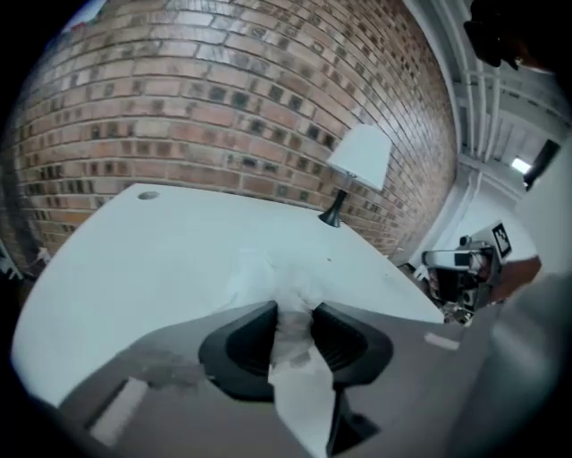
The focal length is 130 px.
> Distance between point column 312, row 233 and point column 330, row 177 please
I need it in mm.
315 mm or so.
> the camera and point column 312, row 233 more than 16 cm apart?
yes
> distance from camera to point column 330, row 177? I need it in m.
Close to 0.549 m.
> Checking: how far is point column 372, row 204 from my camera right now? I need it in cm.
77.1 cm from the camera.
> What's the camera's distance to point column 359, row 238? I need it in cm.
Its depth is about 49.9 cm.
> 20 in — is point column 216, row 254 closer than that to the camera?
yes
